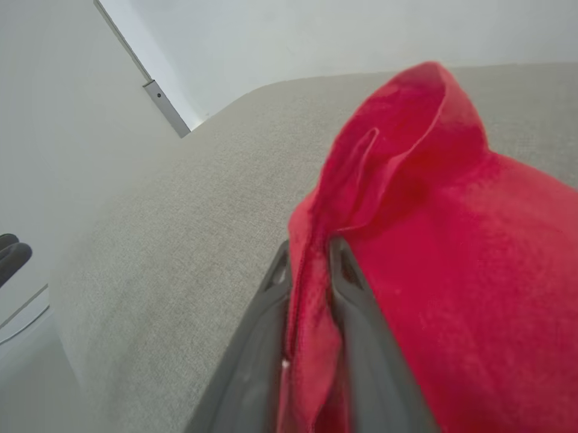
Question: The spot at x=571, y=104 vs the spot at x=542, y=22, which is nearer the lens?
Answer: The spot at x=571, y=104.

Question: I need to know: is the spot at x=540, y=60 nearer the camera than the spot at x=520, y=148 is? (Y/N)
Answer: N.

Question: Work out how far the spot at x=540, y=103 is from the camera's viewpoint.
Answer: About 20.1 cm.

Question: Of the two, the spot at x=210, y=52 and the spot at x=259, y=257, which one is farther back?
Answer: The spot at x=210, y=52.

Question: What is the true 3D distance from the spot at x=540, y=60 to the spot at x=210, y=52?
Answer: About 73.8 cm.

